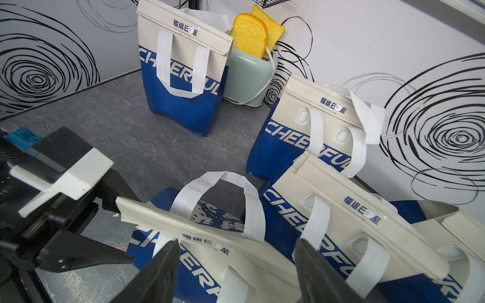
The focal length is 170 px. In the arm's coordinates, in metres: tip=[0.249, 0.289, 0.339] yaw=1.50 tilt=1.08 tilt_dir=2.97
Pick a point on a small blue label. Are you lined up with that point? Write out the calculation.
Small blue label: pixel (185, 27)
Going straight down, the gripper lands at: (218, 261)
Error right in the image ≈ -0.101 m
Error up in the image ≈ 0.374 m
Image right, in the arm's axes = (cos(yaw), sin(yaw)) = (cos(1.50), sin(1.50)) = (0.071, 0.997)
Image up, in the arm's axes = (-sin(yaw), cos(yaw)) = (-0.997, 0.071)
Move = error right × image right + error up × image up = -0.101 × (0.071, 0.997) + 0.374 × (-0.997, 0.071) = (-0.380, -0.074) m
Goal = tip + move = (0.249, 0.289) + (-0.380, -0.074) = (-0.131, 0.215) m
Length of the move = √((-0.380)² + (-0.074)²) = 0.387 m
Lined up (within 0.02 m)? 0.387 ≥ 0.02, so no
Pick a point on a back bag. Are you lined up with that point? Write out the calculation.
Back bag: pixel (289, 143)
Going straight down, the gripper lands at: (218, 261)
Error right in the image ≈ 0.144 m
Error up in the image ≈ 0.213 m
Image right, in the arm's axes = (cos(yaw), sin(yaw)) = (cos(1.50), sin(1.50)) = (0.071, 0.997)
Image up, in the arm's axes = (-sin(yaw), cos(yaw)) = (-0.997, 0.071)
Move = error right × image right + error up × image up = 0.144 × (0.071, 0.997) + 0.213 × (-0.997, 0.071) = (-0.202, 0.159) m
Goal = tip + move = (0.249, 0.289) + (-0.202, 0.159) = (0.047, 0.448) m
Length of the move = √((-0.202)² + 0.159²) = 0.257 m
Lined up (within 0.02 m)? 0.257 ≥ 0.02, so no
